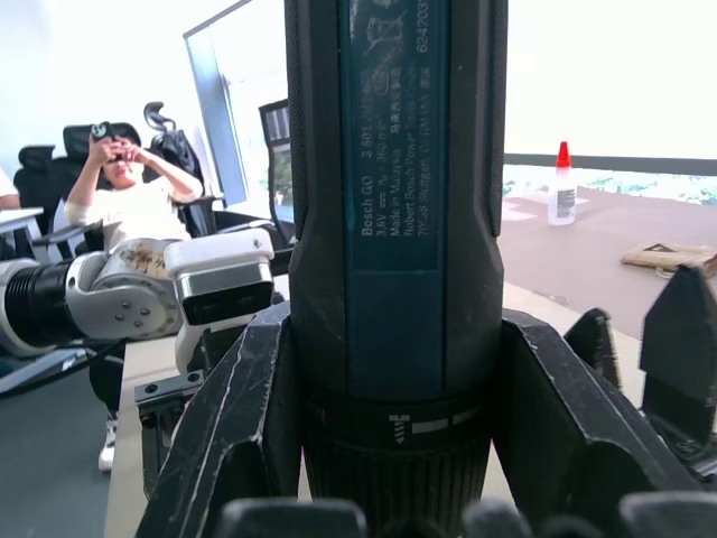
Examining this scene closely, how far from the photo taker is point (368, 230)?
0.213 ft

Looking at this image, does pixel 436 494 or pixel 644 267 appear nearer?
pixel 436 494

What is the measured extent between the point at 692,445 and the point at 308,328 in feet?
0.586

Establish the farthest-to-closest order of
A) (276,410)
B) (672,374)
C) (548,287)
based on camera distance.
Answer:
(548,287) → (672,374) → (276,410)

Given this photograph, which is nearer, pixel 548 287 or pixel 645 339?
pixel 645 339

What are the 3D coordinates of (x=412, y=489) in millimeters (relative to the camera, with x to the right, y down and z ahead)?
(9, 39, 75)

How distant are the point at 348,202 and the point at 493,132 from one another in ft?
0.080

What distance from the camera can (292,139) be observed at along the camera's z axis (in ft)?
0.225

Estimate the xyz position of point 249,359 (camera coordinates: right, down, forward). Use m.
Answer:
(-0.017, 0.015, 0.067)

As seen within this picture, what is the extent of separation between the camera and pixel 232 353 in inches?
2.75

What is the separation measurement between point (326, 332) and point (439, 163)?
31 mm

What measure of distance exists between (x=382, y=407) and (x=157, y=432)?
0.538 ft

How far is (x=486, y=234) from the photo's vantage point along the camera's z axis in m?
0.068

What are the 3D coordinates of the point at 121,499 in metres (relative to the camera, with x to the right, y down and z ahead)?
(-0.144, 0.143, 0.264)

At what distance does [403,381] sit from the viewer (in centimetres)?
6.9

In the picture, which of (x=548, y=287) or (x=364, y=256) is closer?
(x=364, y=256)

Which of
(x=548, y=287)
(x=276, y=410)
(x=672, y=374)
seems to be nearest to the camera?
(x=276, y=410)

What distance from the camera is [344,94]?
0.205 feet

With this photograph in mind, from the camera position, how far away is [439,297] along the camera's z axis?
66mm

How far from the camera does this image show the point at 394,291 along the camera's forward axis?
6.6cm

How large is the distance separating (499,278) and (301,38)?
0.156 feet

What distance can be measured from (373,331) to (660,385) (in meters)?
0.168

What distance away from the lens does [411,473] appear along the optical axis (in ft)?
0.241
